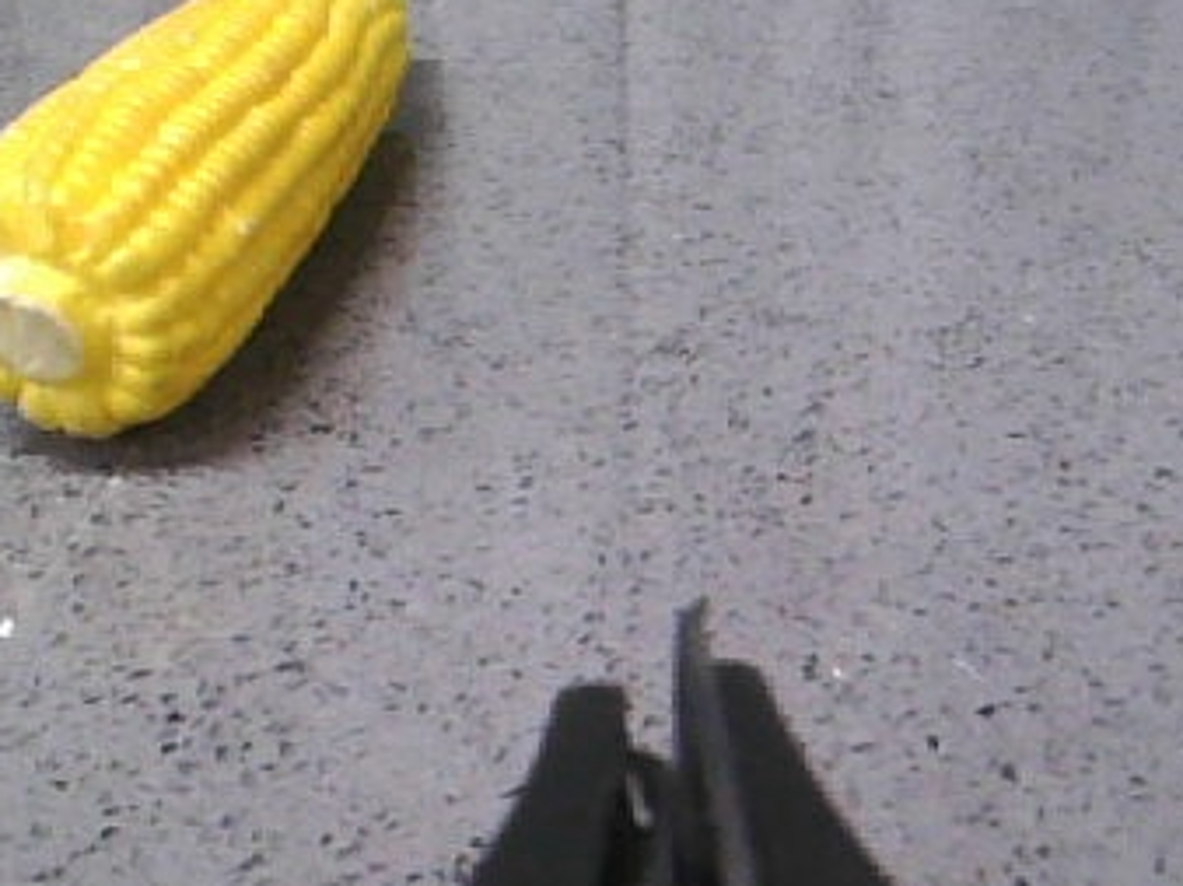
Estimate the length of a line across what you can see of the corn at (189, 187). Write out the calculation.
Physical size ≈ 4.8 cm
Edge pixels: (77, 76), (283, 281)
Size in pixels = √((283 - 77)² + (281 - 76)²) = 291 px
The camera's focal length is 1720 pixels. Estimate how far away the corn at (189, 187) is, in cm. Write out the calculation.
Distance = focal length × physical size / size in pixels = 1720 × 4.8 / 291 = 28.4 cm
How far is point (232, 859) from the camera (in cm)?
20.6
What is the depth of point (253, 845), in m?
0.208
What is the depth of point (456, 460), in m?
0.279
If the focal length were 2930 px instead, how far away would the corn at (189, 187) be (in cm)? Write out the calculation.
Distance = focal length × physical size / size in pixels = 2930 × 4.8 / 291 = 48.3 cm
